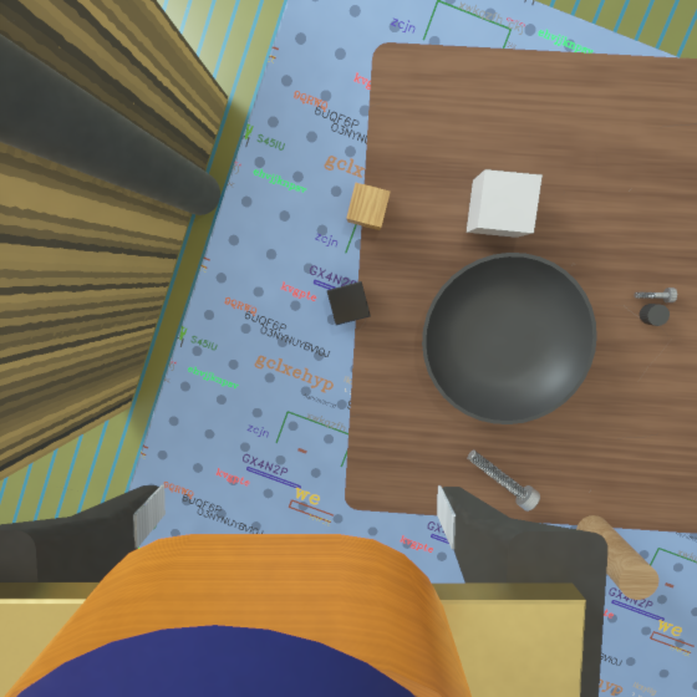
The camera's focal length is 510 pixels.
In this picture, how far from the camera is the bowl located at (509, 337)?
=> approximately 41.4 centimeters
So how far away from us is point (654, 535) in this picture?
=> approximately 43.9 centimeters
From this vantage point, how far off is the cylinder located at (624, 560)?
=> approximately 37.2 centimeters
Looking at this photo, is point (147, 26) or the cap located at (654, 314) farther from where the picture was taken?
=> point (147, 26)
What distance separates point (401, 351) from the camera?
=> approximately 42.2 centimeters
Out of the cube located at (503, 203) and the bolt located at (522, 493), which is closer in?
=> the cube
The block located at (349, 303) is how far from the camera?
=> approximately 39.0 centimeters
